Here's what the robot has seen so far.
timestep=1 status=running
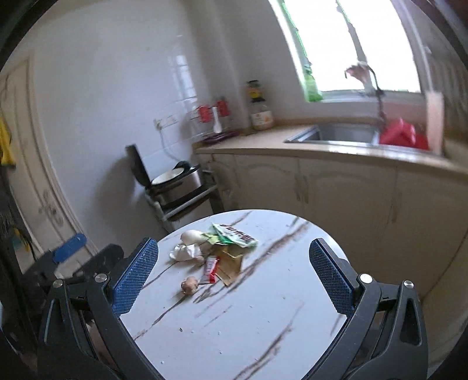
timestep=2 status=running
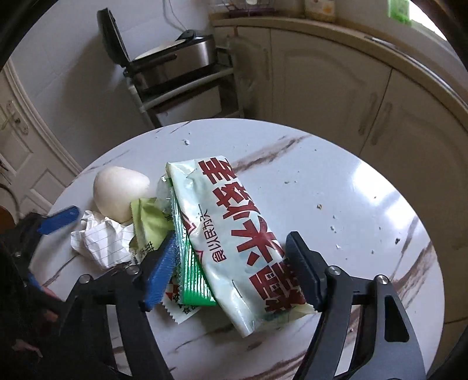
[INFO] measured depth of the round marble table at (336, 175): 136 millimeters
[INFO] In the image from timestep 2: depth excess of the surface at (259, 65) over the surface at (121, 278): 503 millimeters
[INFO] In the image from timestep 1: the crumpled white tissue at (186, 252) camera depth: 401 millimeters
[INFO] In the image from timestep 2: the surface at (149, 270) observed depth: 72 millimeters
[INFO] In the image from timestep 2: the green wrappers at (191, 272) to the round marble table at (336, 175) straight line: 134 millimeters
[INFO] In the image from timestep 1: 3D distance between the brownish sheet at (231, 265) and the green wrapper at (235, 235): 81 millimeters
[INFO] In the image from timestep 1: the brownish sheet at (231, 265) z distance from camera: 359 millimeters
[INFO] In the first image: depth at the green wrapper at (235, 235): 419 millimeters
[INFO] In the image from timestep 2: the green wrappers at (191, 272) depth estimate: 90 millimeters
